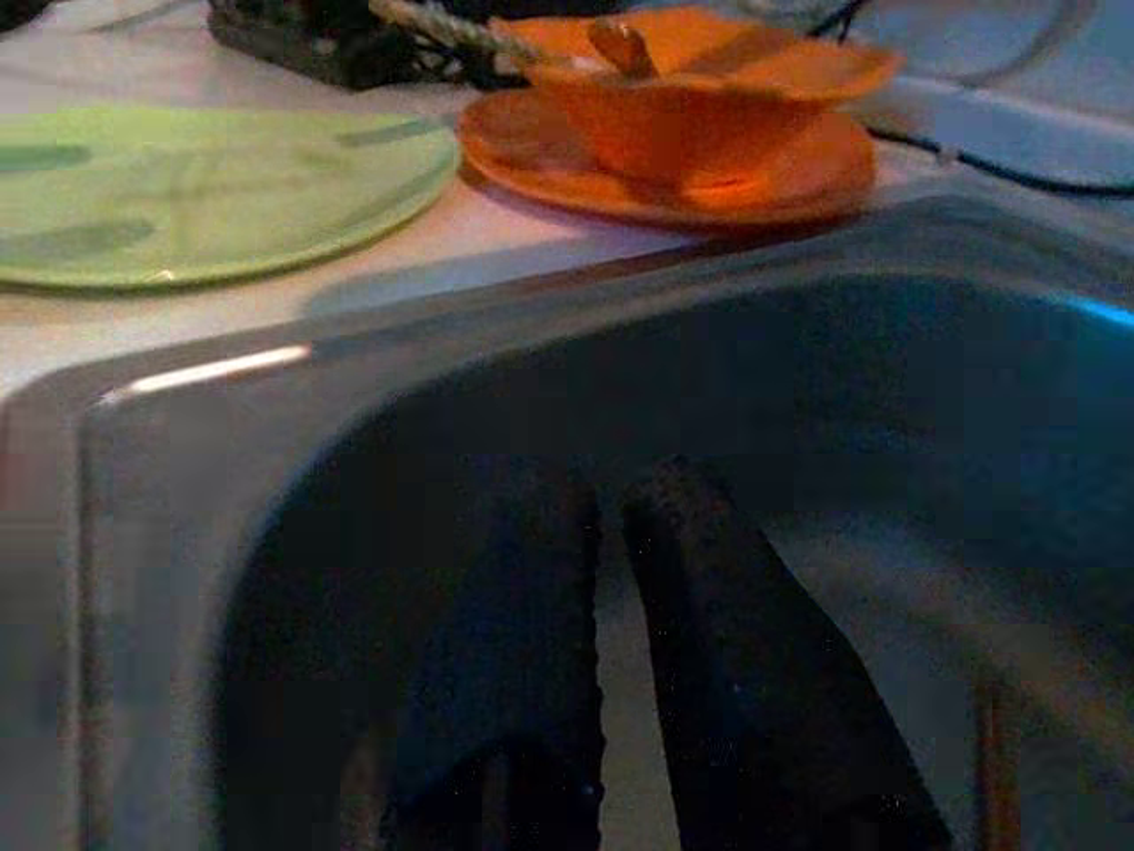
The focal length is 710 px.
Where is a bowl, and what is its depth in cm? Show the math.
Location: (675, 133)
Opposite edges: (559, 106), (884, 83)
Size in pixels = √((884 − 559)² + (106 − 83)²) = 326 px
Actual size ≈ 14.6 cm
Depth = focal length × actual size / size in pixels = 710 × 14.6 / 326 = 31.8 cm
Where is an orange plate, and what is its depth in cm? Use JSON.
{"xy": [521, 142], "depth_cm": 38.5}
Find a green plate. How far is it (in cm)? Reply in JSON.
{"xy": [119, 195], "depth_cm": 32.2}
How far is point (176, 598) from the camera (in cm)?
15.2
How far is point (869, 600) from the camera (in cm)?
36.2
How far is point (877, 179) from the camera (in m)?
0.375
